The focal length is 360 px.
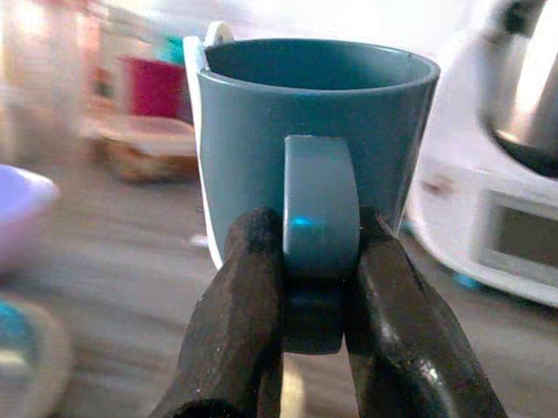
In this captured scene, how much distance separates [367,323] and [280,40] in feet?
0.439

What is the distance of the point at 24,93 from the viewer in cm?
43.8

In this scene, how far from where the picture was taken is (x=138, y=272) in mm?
297

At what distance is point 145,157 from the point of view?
458 millimetres

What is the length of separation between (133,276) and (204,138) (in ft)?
0.714

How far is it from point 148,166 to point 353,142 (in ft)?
1.366

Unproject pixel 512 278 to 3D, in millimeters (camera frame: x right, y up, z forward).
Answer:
(228, -68, 349)

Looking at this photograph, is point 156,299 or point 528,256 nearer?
point 156,299

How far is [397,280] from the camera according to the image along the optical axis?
0.211 ft

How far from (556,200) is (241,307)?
1.337ft

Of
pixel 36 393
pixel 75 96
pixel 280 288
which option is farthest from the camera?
pixel 75 96

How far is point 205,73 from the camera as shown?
0.328 feet

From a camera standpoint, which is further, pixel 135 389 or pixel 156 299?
pixel 156 299

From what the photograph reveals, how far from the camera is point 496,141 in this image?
0.371 metres

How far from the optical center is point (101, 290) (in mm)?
266

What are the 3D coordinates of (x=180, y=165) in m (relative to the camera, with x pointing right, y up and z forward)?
(-0.131, 0.058, 0.479)

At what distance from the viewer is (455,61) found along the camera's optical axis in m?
0.363

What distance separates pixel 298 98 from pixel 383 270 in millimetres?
45

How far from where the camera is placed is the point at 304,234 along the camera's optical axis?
7.1 centimetres

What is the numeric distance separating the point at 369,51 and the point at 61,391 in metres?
0.221

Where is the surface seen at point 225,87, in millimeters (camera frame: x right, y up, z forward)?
(-14, 32, 94)

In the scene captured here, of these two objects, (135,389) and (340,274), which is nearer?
(340,274)

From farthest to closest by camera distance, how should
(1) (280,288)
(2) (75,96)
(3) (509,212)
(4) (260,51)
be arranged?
(2) (75,96) > (3) (509,212) > (4) (260,51) > (1) (280,288)
